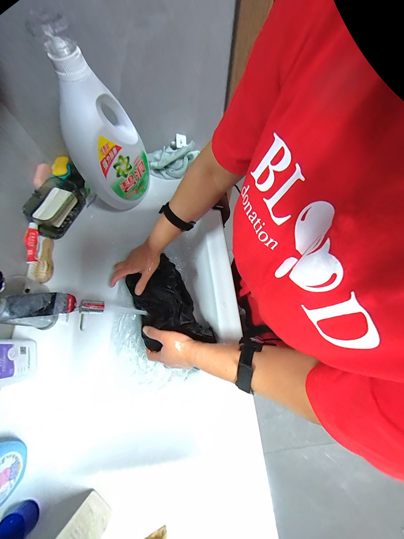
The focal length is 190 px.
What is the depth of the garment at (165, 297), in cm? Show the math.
Opposite edges: (162, 253), (214, 343)
Actual span ≈ 27.1 cm
Span in the image = √((214 - 162)² + (343 - 253)²) = 104 px
Distance from the camera = focal length · actual span / span in the image = 190 · 27.1 / 104 = 49.5 cm
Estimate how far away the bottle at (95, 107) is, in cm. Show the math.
Opposite edges: (43, 17), (137, 204)
Actual span ≈ 48.4 cm
Span in the image = √((137 - 43)² + (204 - 17)²) = 209 px
Distance from the camera = focal length · actual span / span in the image = 190 · 48.4 / 209 = 44.0 cm
